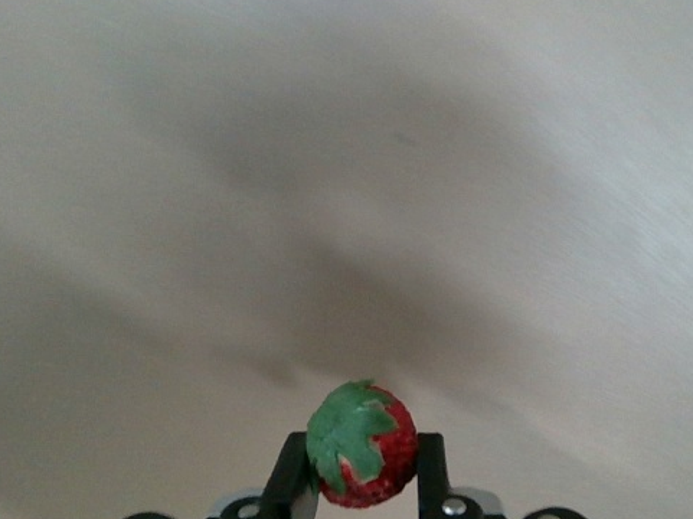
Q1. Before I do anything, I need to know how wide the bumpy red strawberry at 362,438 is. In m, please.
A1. 0.028 m

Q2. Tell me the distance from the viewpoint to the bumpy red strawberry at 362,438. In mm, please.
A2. 140 mm

